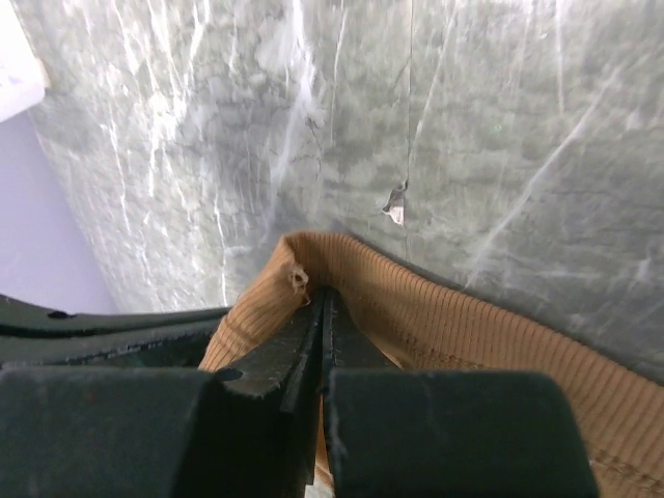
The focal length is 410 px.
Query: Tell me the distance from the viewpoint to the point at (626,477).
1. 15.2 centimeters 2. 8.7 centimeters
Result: 2
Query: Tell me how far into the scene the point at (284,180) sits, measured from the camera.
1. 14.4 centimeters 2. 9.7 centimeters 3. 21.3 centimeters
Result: 1
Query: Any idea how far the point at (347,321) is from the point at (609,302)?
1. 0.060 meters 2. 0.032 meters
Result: 1
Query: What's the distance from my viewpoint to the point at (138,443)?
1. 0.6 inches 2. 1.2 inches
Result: 2
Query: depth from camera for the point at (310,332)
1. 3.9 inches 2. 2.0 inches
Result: 1
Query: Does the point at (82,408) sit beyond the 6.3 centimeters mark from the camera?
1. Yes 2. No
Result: 2
